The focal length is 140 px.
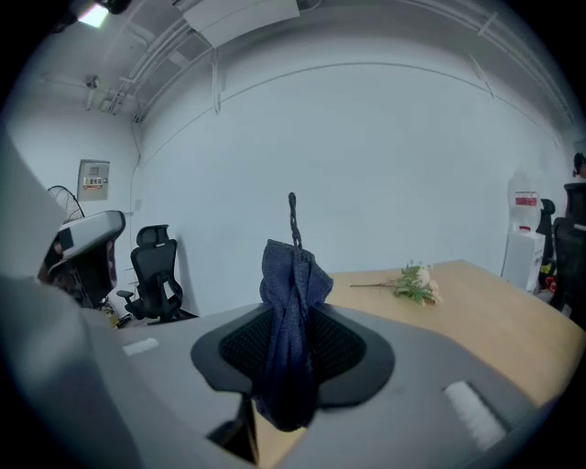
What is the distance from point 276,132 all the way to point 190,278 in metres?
1.515

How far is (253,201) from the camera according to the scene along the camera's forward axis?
0.887 metres

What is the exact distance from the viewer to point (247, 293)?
40.07 inches

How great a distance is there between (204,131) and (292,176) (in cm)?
93.9

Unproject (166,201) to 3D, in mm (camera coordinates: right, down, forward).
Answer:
(-1363, -345, 1152)

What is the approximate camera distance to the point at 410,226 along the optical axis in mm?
655

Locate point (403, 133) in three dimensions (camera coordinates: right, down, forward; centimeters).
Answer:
(65.3, -59.8, 57.8)

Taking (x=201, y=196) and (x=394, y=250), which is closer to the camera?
(x=394, y=250)

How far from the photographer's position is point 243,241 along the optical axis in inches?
37.65

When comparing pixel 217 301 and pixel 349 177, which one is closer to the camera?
pixel 349 177

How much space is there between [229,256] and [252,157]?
2.465 ft

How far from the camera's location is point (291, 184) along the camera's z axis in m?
0.807

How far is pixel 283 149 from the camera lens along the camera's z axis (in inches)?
30.81

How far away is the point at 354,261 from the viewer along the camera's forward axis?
0.770m

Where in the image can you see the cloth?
[292,311]

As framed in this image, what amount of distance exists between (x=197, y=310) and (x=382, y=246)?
1.864 m

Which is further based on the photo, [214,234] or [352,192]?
[214,234]

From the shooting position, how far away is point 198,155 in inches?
37.59
